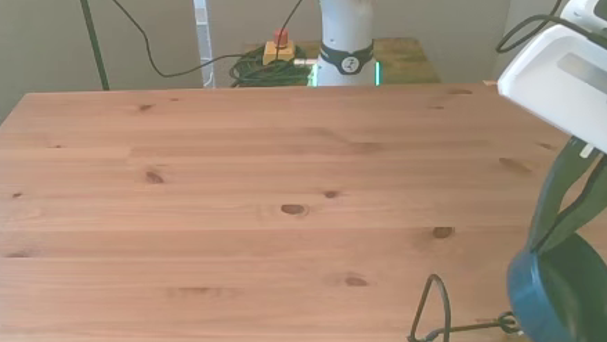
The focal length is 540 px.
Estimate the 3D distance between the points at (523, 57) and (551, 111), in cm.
4.8
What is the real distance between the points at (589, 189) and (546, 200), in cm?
3.2
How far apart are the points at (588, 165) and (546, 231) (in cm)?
6.3
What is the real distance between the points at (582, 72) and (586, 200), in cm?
10.2
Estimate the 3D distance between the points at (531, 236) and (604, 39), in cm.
16.5
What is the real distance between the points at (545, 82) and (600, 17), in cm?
6.0
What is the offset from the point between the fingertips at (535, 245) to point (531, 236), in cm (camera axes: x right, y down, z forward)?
-0.8, -1.0, -1.0
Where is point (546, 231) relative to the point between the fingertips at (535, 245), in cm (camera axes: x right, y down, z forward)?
0.3, -1.4, -1.3
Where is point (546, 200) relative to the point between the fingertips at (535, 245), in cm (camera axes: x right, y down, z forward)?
0.3, -4.0, -1.1
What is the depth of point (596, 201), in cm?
43.1
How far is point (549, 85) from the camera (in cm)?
43.1
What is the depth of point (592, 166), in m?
0.431
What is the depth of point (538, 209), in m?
0.456
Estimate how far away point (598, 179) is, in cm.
43.0
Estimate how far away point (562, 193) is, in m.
0.438
